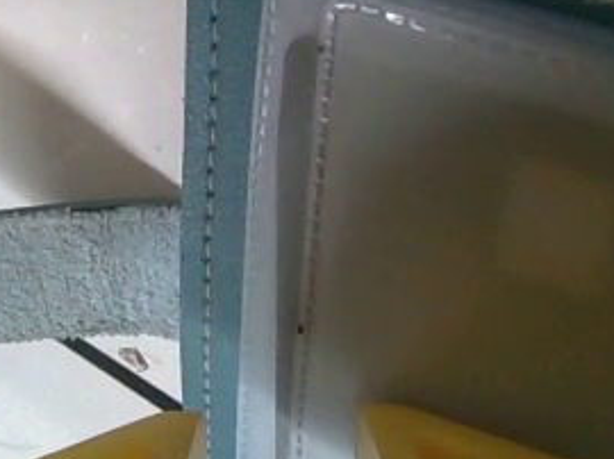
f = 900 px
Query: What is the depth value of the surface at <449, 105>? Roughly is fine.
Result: 0.07 meters
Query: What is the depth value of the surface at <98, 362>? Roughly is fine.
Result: 0.14 meters
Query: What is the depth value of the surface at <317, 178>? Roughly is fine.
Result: 0.08 meters
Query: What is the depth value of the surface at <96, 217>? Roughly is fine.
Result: 0.11 meters
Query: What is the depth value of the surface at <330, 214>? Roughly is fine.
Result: 0.08 meters
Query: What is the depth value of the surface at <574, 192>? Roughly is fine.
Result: 0.07 meters
